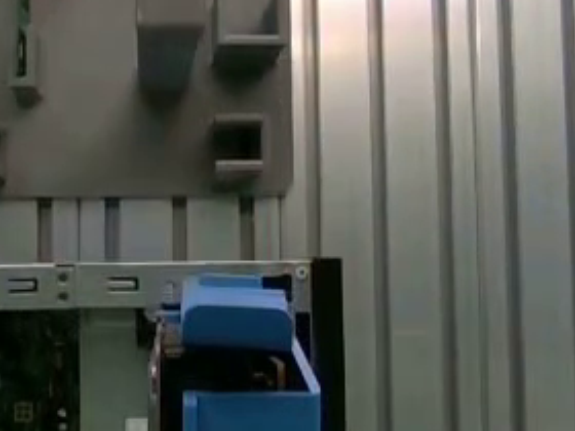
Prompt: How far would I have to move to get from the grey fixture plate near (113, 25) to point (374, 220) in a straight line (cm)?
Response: 19.3 centimeters.

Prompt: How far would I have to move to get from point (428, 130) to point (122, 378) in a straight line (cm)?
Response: 26.9 centimeters.

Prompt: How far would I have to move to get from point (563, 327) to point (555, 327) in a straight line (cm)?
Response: 0.5 centimeters.

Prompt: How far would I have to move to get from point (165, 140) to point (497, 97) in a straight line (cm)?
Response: 20.3 centimeters.

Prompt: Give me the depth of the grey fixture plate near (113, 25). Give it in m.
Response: 0.472 meters.

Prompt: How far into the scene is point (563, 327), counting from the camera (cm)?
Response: 50.9 centimeters.

